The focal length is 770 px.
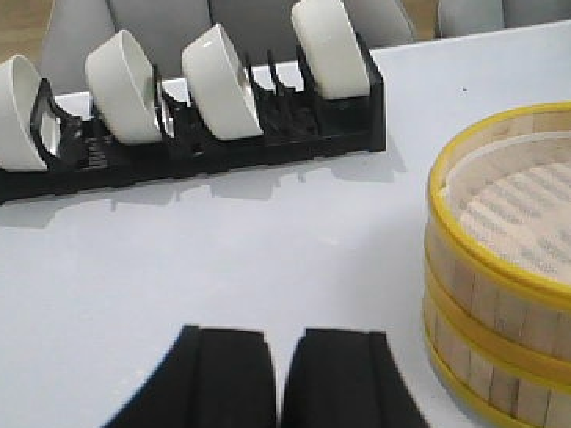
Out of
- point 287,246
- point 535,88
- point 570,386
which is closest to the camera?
point 570,386

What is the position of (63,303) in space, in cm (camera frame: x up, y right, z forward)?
(-7.3, -18.2, 63.2)

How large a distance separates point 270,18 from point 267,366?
38.81 inches

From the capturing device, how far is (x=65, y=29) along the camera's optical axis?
3.142ft

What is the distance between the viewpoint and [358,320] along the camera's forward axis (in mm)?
588

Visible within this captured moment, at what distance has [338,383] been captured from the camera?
10.6 cm

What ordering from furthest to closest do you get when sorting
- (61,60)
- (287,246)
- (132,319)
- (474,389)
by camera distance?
(61,60) → (287,246) → (132,319) → (474,389)

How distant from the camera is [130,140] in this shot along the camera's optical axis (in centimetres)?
75.4

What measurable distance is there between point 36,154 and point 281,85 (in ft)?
0.870

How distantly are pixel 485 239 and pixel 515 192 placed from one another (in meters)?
0.059

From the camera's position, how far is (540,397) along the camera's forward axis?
46.2 cm

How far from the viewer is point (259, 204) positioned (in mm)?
720

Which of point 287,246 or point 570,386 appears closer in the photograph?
point 570,386

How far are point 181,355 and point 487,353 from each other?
0.392 m

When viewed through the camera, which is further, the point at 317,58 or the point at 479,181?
the point at 317,58

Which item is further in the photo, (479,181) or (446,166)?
(479,181)

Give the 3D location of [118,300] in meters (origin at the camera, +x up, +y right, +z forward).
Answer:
(-0.071, -0.137, 0.630)

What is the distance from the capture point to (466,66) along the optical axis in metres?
0.906

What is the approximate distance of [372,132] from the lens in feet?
2.505

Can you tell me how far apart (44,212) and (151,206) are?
10.4cm

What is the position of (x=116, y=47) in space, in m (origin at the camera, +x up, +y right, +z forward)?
(0.159, -0.161, 0.735)

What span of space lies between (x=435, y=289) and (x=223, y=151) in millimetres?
315

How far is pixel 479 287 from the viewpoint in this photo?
0.455m
